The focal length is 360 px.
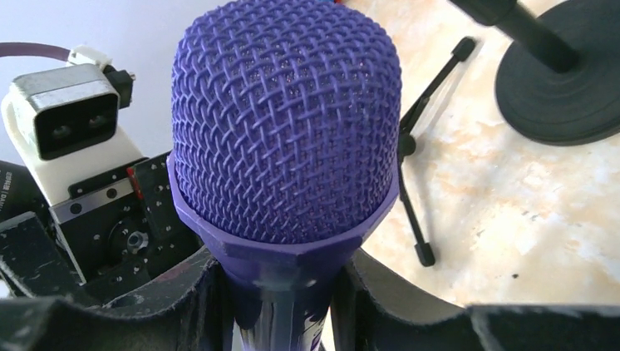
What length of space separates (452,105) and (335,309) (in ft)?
0.960

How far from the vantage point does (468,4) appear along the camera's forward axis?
19.8 centimetres

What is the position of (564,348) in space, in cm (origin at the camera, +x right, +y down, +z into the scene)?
(2.2, 1.5, 3.2)

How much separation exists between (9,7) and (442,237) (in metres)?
0.697

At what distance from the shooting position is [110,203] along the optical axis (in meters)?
0.203

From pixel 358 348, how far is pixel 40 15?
0.712 m

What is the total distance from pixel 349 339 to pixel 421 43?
0.384m

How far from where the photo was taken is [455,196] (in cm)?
33.2

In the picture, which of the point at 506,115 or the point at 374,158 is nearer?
the point at 374,158

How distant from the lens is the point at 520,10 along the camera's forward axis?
0.211m

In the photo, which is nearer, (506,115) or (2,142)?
(506,115)

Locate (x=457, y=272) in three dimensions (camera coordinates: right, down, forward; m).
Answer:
(0.127, 0.084, 0.313)

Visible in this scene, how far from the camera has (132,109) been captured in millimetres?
681

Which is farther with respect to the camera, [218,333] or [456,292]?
[456,292]

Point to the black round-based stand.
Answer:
(590, 78)

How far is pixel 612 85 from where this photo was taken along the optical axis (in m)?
0.239

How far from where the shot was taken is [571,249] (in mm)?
249

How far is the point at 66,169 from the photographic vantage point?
19.1cm
